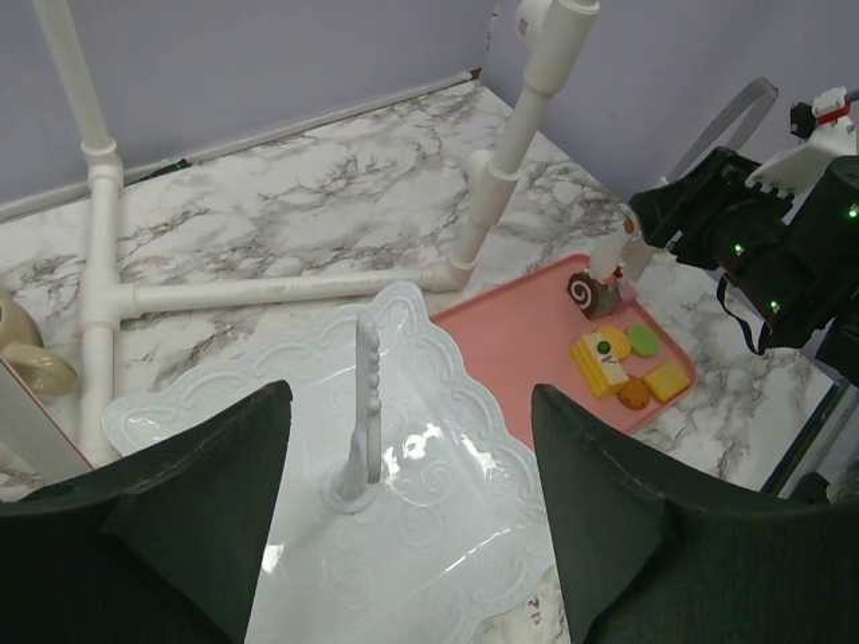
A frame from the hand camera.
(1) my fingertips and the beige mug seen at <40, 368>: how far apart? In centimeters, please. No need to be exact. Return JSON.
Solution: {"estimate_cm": 38}
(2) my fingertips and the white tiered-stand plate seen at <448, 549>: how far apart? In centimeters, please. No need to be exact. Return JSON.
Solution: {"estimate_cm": 9}
